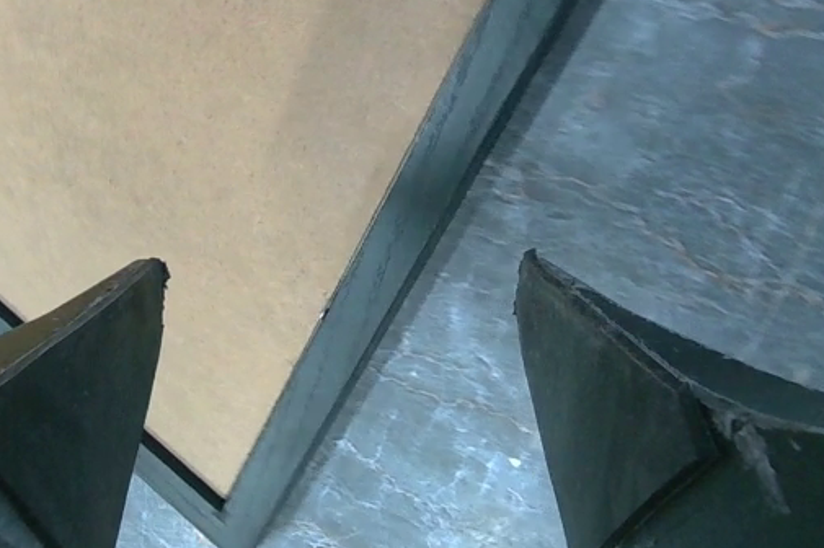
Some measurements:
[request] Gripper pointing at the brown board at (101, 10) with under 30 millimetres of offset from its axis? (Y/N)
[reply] N.
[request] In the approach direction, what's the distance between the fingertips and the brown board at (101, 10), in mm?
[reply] 97 millimetres.
